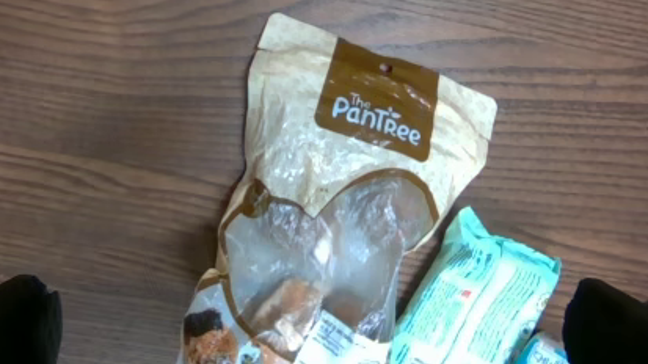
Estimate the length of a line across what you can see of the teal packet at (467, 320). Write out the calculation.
True size ≈ 6.8 cm
Endpoints: (415, 293), (515, 346)
Size in the image = √((515 − 415)² + (346 − 293)²) = 113 px
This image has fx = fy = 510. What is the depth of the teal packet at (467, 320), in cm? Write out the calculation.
Distance from the camera = focal length × true size ÷ size in the image = 510 × 6.8 ÷ 113 = 30.7 cm
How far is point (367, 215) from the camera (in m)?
0.283
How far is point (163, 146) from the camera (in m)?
0.309
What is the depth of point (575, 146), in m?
0.333
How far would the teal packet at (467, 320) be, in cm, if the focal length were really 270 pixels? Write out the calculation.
Distance from the camera = focal length × true size ÷ size in the image = 270 × 6.8 ÷ 113 = 16.2 cm
